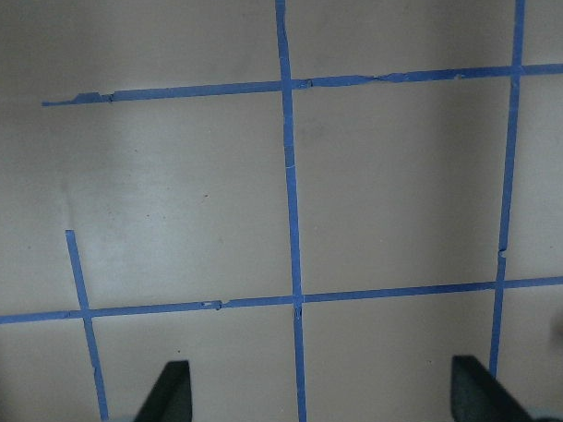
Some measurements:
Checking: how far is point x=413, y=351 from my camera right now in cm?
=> 53
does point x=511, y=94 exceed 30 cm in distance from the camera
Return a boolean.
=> true
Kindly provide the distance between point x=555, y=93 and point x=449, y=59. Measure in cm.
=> 12
